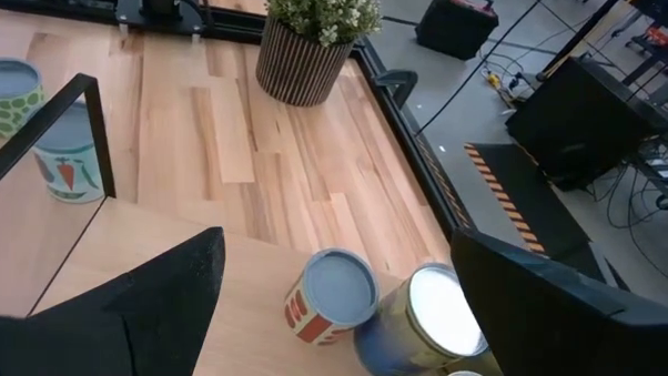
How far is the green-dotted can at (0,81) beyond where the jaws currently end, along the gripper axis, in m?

About 0.281 meters

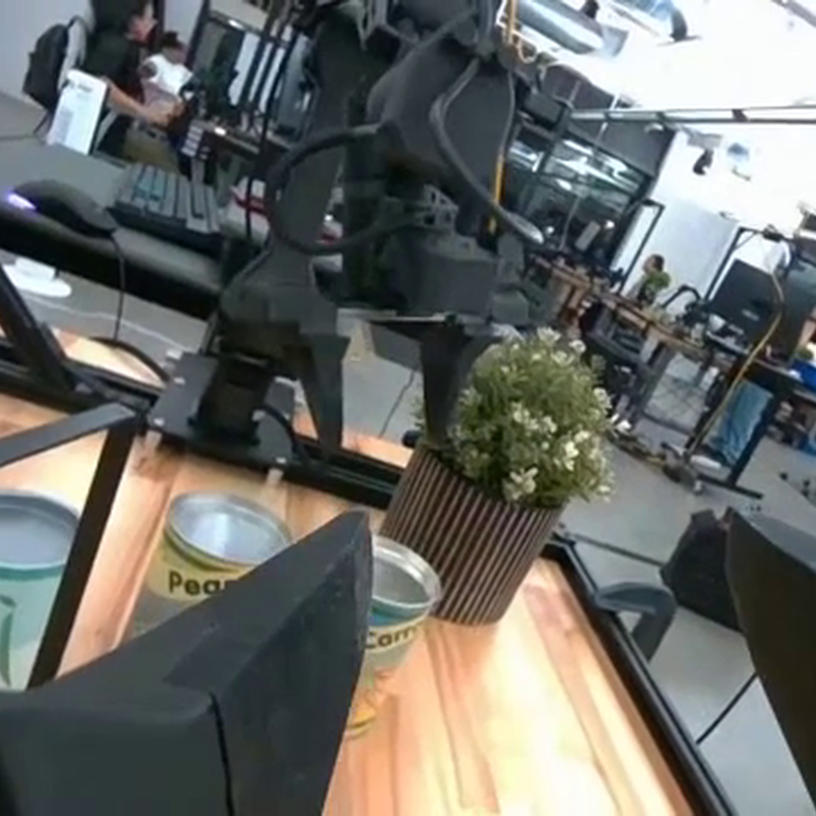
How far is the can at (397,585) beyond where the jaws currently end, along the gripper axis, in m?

About 0.259 meters

